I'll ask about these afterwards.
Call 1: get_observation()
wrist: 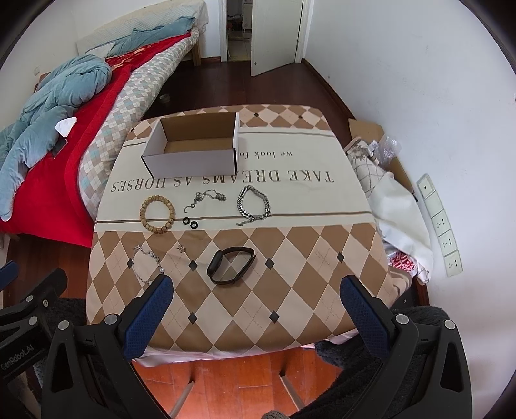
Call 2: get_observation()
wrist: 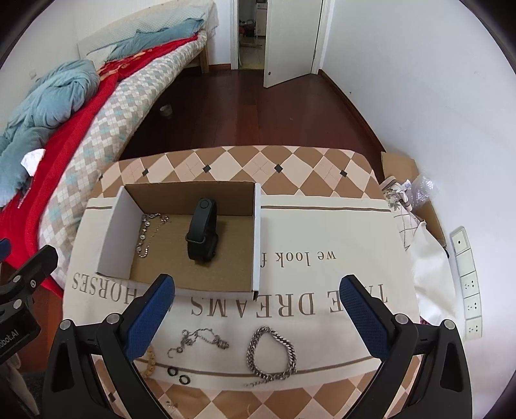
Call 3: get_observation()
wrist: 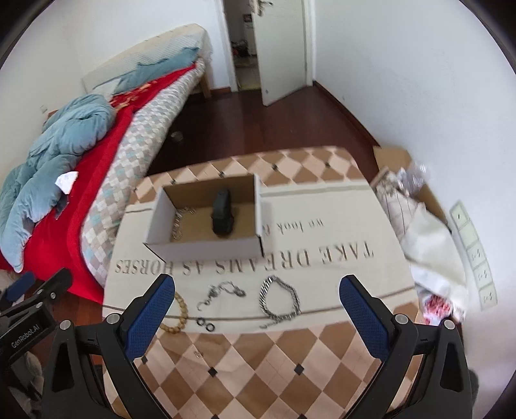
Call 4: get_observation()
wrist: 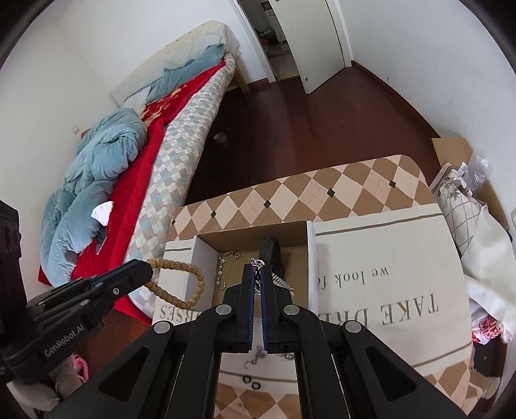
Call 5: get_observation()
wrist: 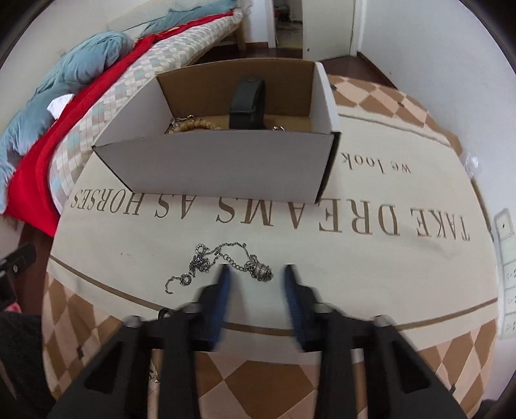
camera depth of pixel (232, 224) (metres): 0.150
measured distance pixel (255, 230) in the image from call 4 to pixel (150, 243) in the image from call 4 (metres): 0.328
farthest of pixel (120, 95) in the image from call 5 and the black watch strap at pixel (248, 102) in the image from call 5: pixel (120, 95) in the image from call 5
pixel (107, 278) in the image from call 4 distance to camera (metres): 0.111
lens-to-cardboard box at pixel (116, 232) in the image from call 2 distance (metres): 0.203
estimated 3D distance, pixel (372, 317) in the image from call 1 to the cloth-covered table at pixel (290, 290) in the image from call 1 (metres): 0.230
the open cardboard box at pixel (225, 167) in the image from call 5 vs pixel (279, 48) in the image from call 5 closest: open cardboard box at pixel (225, 167) in the image from call 5
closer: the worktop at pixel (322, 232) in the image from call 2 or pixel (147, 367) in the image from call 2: pixel (147, 367) in the image from call 2
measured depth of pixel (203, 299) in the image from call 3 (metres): 0.284
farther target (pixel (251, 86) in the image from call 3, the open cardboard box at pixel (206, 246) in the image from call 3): pixel (251, 86) in the image from call 3
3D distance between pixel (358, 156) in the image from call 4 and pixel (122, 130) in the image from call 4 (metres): 1.112
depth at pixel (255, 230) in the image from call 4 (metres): 0.283
